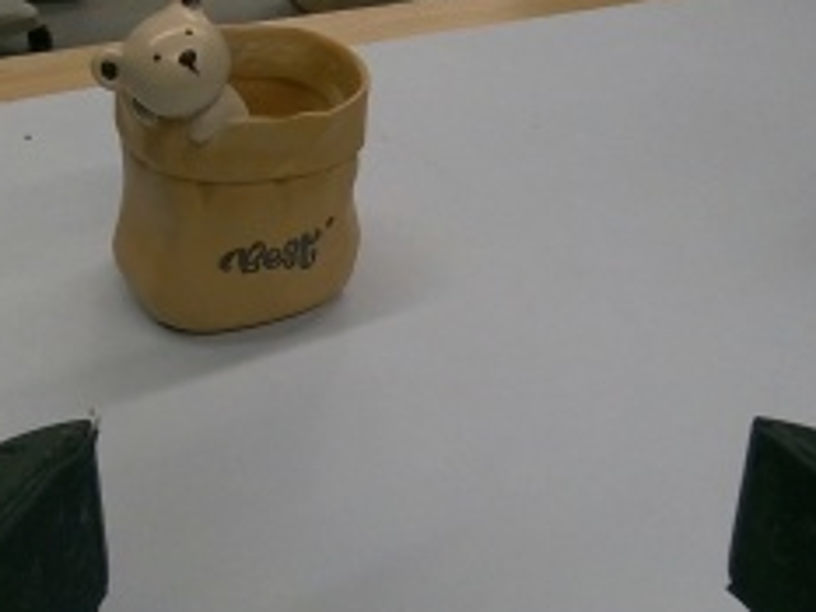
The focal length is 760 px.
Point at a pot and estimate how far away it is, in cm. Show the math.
Position in the image: (239, 183)
Edges: (124, 162), (358, 162)
Size in pixels = 358 - 124 = 234 px
Actual size: about 7.1 cm
Depth = focal length * actual size / size in pixels = 760 * 7.1 / 234 = 23.1 cm
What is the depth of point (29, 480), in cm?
7.9
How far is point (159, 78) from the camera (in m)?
0.19
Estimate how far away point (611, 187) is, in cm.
35.3
